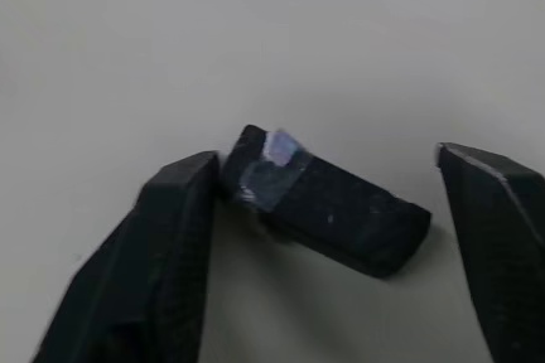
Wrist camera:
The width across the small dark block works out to 0.6 in.
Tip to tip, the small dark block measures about 1.5 in.
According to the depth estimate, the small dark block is 3.5 in from the camera.
